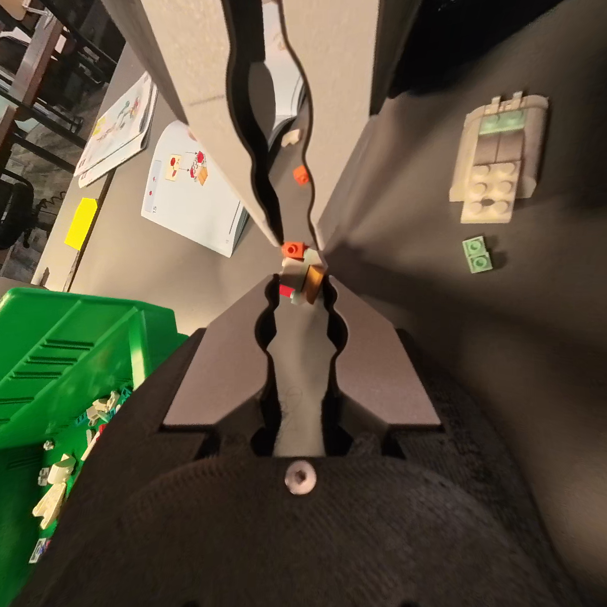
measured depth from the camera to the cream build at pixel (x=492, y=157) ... 0.106 metres
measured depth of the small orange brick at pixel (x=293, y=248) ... 0.137 metres
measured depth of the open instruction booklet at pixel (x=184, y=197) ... 0.247 metres
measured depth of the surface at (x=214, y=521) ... 0.044 metres
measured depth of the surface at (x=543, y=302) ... 0.106 metres
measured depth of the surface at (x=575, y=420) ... 0.094 metres
